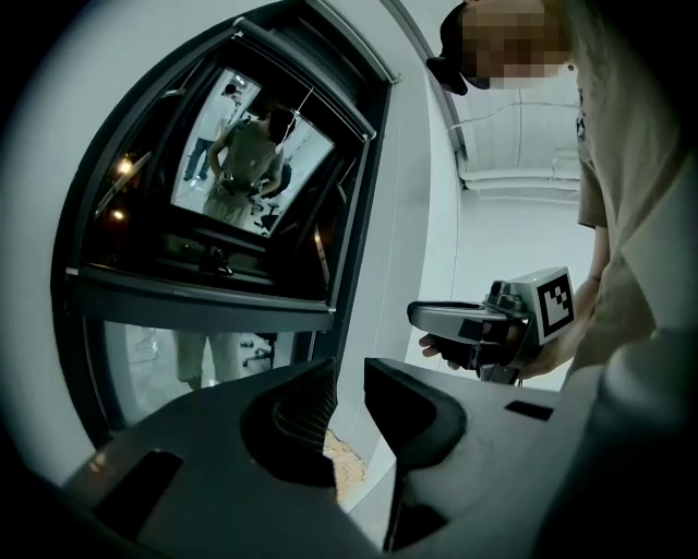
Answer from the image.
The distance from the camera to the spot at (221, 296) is 329 millimeters.
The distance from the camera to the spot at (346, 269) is 608 millimeters.
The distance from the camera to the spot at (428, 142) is 502 millimeters.
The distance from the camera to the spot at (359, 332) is 566 millimeters.
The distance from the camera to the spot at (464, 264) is 1643 millimeters.
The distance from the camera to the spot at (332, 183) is 698 millimeters.
